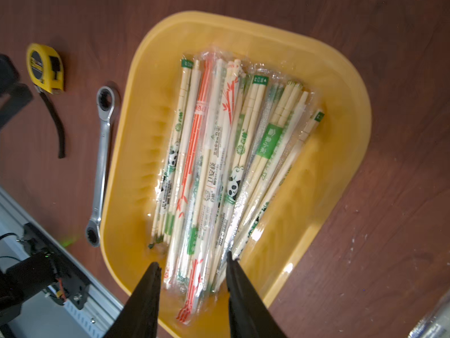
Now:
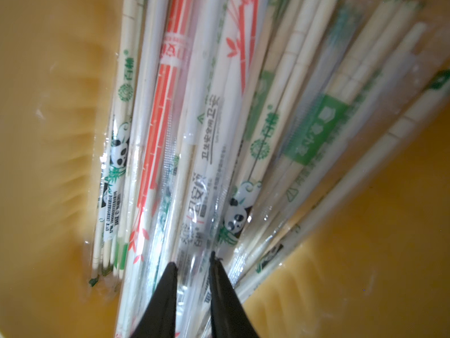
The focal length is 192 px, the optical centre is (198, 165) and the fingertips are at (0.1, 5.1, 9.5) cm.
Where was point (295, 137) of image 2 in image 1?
[259, 144]
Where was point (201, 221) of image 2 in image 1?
[214, 187]
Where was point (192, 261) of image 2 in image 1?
[209, 211]
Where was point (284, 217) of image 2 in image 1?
[261, 189]
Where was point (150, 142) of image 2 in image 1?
[189, 149]
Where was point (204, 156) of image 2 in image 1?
[214, 153]
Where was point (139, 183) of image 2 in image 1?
[183, 172]
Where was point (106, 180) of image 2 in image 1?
[165, 174]
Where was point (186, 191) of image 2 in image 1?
[206, 172]
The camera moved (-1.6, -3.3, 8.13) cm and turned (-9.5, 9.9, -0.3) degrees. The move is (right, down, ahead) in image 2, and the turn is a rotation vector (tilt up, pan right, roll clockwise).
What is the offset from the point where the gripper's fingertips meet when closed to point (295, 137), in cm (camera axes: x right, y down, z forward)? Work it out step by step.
In image 1: (259, 144)
Lens distortion: small
With the camera's turn undone = (259, 144) rotated by (9.5, -9.9, 0.3) degrees = (226, 113)
Shift in x = 226 - 295 = -69 px
Pixels from centre = 226 - 198 = 28 px
Depth = (focal length * move right - pixels from centre * move ahead) / shift = (192 * (-1.6) - 28 * 8.13) / (-69) = (-307.2 - 227.64) / (-69) = -534.84 / (-69) = 7.8 cm
Right of the camera = (x - centre x) * depth / focal length = (295 - 198) * 7.8 / 192 = 3.9 cm
Down from the camera = (y - centre y) * depth / focal length = (137 - 165) * 7.8 / 192 = -1.1 cm
From the fingertips = (right, down, depth) - fingertips = (3.9, -1.1, 7.8) - (0.1, 5.1, 9.5) = (3.8, -6.2, -1.7) cm
Is that point where the fingertips would close? no
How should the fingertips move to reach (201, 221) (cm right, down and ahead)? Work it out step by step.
In image 1: (214, 187)
Lens distortion: small
With the camera's turn undone = (214, 187) rotated by (9.5, -9.9, 0.3) degrees = (181, 155)
Shift in y = 155 - 221 = -66 px
Pixels from centre = 155 - 165 = -10 px
Depth = (focal length * move down - pixels from centre * move ahead) / shift = (192 * (-3.3) - (-10) * 8.13) / (-66) = (-633.6 - (-81.3)) / (-66) = -552.3 / (-66) = 8.4 cm
Right of the camera ~ 0.2 cm
Down from the camera ~ 2.3 cm
From the fingertips = (right, down, depth) - fingertips = (0.2, 2.3, 8.4) - (0.1, 5.1, 9.5) = (0.1, -2.8, -1.1) cm
Is that point where the fingertips would close? no
